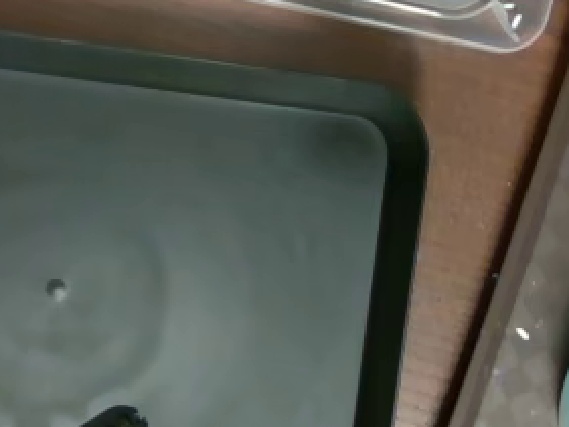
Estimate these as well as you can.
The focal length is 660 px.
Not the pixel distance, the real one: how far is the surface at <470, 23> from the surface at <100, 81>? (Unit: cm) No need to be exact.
Looks like 15 cm.

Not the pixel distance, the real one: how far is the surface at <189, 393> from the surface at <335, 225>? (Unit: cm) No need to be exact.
Looks like 9 cm.

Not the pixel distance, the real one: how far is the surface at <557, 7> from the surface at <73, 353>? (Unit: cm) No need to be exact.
Looks like 24 cm.

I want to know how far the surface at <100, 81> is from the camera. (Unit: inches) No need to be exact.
I'd say 11 in.

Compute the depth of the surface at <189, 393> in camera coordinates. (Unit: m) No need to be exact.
Depth: 0.28 m.

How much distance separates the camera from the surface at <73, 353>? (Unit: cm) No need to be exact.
The depth is 28 cm.

